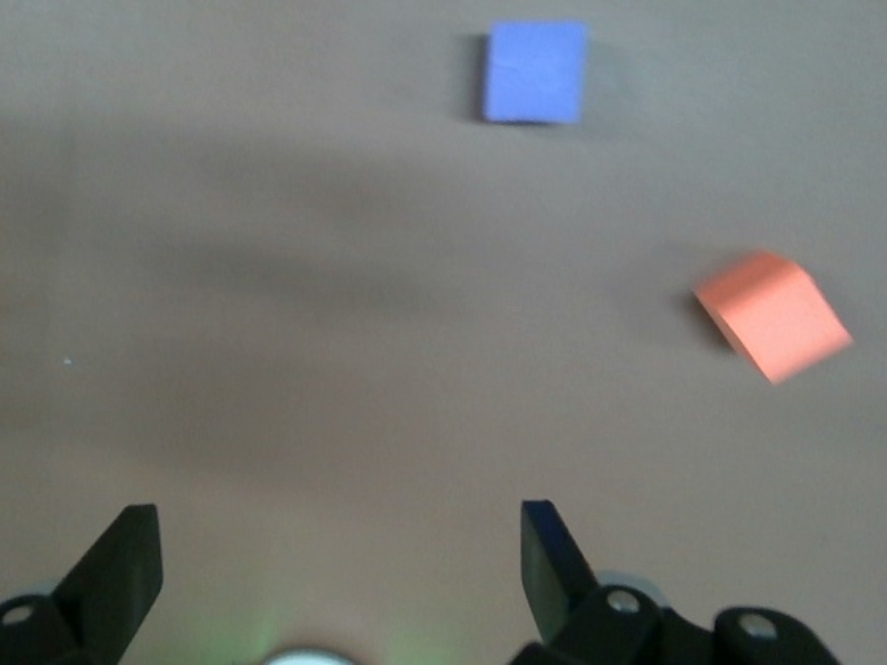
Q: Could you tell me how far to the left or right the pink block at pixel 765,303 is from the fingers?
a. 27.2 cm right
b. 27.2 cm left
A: a.
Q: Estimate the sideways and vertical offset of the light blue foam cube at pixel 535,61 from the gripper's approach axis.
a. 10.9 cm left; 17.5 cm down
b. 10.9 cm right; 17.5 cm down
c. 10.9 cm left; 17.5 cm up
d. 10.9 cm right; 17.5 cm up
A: d.
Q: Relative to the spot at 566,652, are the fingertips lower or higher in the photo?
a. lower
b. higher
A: b.
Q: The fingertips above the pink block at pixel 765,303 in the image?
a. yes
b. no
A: b.
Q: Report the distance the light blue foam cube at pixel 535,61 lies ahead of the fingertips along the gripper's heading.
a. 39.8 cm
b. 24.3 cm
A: b.
